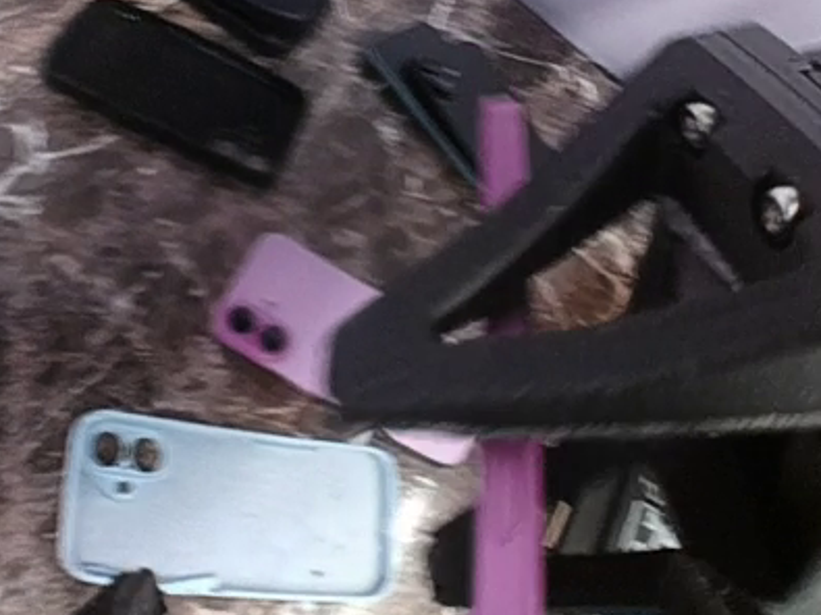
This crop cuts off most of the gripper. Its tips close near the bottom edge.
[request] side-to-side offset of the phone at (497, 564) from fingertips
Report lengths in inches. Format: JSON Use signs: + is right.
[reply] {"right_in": 0.5}
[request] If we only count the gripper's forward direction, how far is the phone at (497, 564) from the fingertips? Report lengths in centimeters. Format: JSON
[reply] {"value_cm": 0.5}
